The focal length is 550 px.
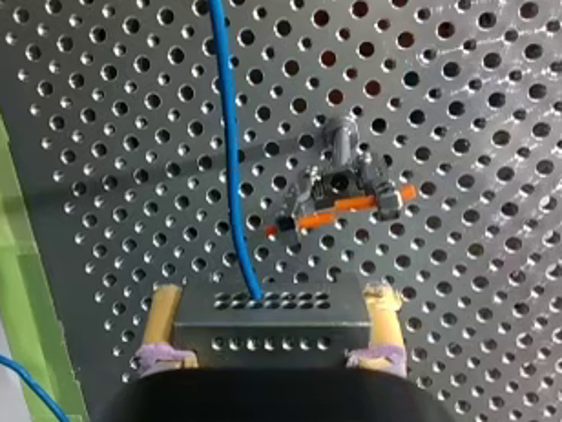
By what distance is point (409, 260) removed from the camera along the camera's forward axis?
321 millimetres

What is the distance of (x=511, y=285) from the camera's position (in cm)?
31.7

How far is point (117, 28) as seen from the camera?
301 millimetres

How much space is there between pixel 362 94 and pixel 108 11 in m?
0.144

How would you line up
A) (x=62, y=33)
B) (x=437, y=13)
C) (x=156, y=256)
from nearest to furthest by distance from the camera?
(x=437, y=13) → (x=62, y=33) → (x=156, y=256)

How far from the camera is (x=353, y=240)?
1.050ft

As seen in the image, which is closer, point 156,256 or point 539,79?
point 539,79

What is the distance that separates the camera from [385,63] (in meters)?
0.295

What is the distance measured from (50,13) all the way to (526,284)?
306 millimetres

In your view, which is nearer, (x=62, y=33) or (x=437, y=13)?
(x=437, y=13)

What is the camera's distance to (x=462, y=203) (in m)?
0.308

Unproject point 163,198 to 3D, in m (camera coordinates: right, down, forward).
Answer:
(-0.070, -0.008, 0.325)

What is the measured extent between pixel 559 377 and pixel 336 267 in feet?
0.481

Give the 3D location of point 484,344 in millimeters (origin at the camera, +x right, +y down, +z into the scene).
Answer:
(123, 80, 334)

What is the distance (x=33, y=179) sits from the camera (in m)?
0.331

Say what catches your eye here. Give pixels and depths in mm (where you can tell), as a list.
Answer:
- connector (270, 320)
- clip (340, 187): 191 mm

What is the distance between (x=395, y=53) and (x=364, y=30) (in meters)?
0.020

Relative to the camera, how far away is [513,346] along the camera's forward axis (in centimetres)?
32.7
